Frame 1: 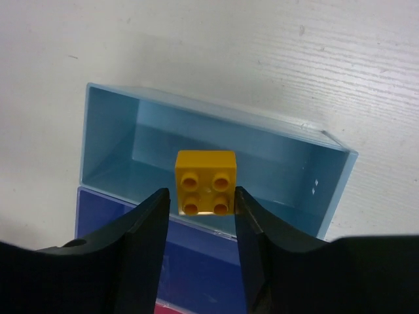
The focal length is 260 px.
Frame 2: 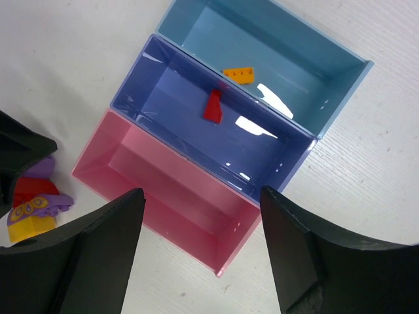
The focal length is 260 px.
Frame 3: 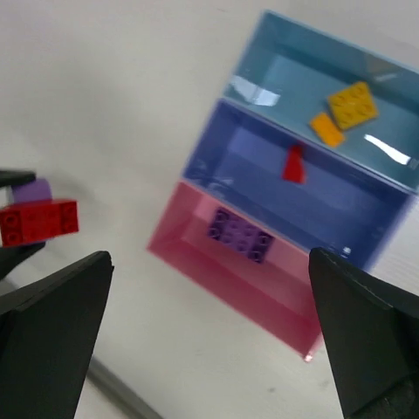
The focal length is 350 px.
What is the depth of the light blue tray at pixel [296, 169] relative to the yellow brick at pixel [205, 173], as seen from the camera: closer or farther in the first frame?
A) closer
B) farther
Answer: B)
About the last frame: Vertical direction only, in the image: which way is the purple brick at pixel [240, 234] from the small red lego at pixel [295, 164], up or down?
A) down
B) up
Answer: A)
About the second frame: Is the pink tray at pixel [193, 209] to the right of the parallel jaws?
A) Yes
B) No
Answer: B)
